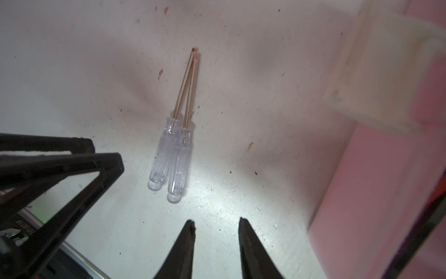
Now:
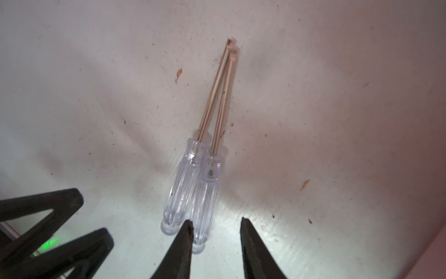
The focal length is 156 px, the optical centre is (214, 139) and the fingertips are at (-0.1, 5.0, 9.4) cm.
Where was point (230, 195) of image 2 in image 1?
[199, 158]
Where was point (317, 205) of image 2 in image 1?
[259, 160]
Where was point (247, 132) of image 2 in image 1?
[209, 111]
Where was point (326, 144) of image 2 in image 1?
[262, 116]
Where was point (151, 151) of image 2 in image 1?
[141, 130]
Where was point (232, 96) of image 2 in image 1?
[198, 86]
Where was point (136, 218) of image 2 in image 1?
[129, 185]
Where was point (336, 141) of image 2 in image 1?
[268, 113]
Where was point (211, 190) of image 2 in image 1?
[184, 153]
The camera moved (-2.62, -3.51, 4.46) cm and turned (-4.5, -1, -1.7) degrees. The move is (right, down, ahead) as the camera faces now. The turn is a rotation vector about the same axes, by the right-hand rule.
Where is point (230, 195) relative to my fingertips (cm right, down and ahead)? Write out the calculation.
In image 1: (199, 158)
Lens distortion: small
Corrected for the turn = (199, 158) rotated by (4.5, 1, 1.7) degrees = (201, 145)
Shift in y = 145 - 195 = -50 px
Pixels from centre = 145 - 139 = 6 px
Depth = (focal length × move down - pixels from centre × move ahead) / shift = (156 × (-3.51) - 6 × 4.46) / (-50) = (-547.56 - 26.76) / (-50) = -574.32 / (-50) = 11.5 cm
Right of the camera ≈ 1.2 cm
Down from the camera ≈ 3.9 cm
Offset = (right, down, depth) - fingertips = (1.2, 3.9, 11.5) - (-0.1, 5.0, 9.4) = (1.3, -1.1, 2.1) cm
Would closing now pinch that exact spot? no
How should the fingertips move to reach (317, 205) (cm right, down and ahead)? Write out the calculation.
In image 1: (259, 160)
Lens distortion: small
Corrected for the turn = (259, 160) rotated by (4.5, 1, 1.7) degrees = (261, 149)
Shift in x = 261 - 317 = -56 px
Pixels from centre = 261 - 214 = 47 px
Depth = (focal length × move right - pixels from centre × move ahead) / shift = (156 × (-2.62) - 47 × 4.46) / (-56) = (-408.72 - 209.62) / (-56) = -618.34 / (-56) = 11.0 cm
Right of the camera ≈ 7.3 cm
Down from the camera ≈ 4.4 cm
Offset = (right, down, depth) - fingertips = (7.3, 4.4, 11.0) - (-0.1, 5.0, 9.4) = (7.4, -0.6, 1.6) cm
Would closing now pinch that exact spot? no
